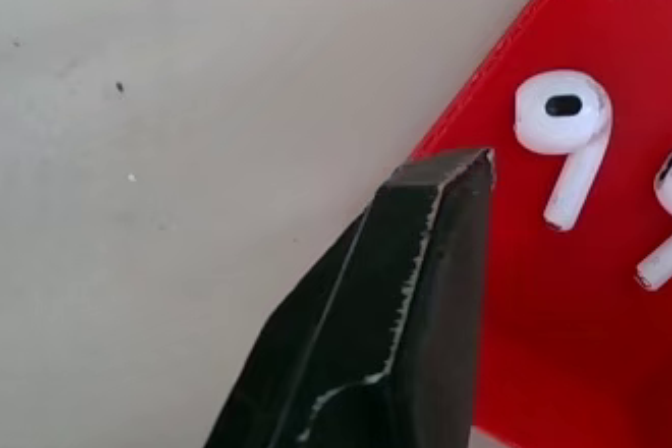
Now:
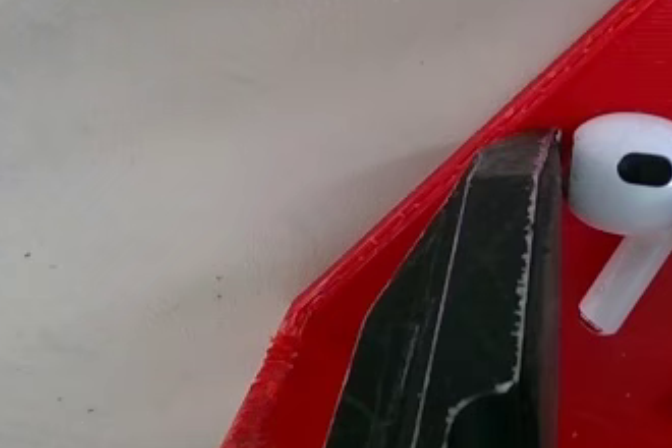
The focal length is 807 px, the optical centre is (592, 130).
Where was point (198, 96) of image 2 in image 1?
[262, 97]
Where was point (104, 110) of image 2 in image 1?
[201, 117]
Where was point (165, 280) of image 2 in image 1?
[256, 230]
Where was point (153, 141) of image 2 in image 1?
[236, 133]
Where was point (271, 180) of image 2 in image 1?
[318, 148]
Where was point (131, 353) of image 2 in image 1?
[238, 288]
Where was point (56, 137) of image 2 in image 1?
[171, 140]
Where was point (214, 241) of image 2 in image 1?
[285, 197]
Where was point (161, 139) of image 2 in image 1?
[241, 131]
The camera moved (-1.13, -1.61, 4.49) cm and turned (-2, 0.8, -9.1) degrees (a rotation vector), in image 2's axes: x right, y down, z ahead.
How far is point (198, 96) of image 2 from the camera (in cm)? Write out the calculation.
In image 1: (262, 97)
Lens distortion: small
Corrected for the turn = (262, 97) rotated by (2, -0.8, 9.1) degrees = (259, 15)
Shift in y = 15 - 96 = -81 px
Pixels from centre = 15 - 130 = -115 px
Depth = (focal length × move down - pixels from centre × move ahead) / shift = (807 × (-1.61) - (-115) × 4.49) / (-81) = (-1299.27 - (-516.35)) / (-81) = -782.92 / (-81) = 9.7 cm
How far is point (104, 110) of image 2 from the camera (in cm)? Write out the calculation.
In image 1: (201, 117)
Lens distortion: small
Corrected for the turn = (201, 117) rotated by (2, -0.8, 9.1) degrees = (195, 26)
Shift in x = 195 - 104 = 91 px
Pixels from centre = 195 - 592 = -397 px
Depth = (focal length × move right - pixels from centre × move ahead) / shift = (807 × (-1.13) - (-397) × 4.49) / 91 = (-911.91 - (-1782.53)) / 91 = 870.62 / 91 = 9.6 cm
